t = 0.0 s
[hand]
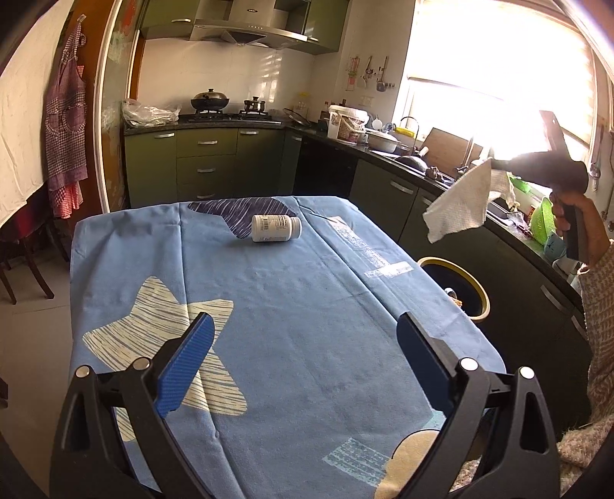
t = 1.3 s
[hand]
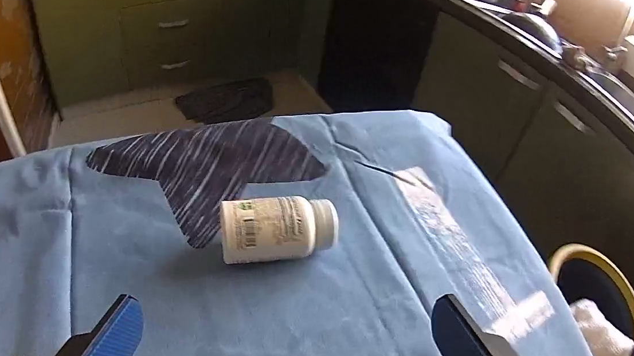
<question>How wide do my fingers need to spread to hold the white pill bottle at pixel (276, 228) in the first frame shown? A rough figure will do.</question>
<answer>roughly 47 mm</answer>
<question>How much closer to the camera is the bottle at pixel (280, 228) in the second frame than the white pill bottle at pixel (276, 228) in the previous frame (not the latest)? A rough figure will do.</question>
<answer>156 mm</answer>
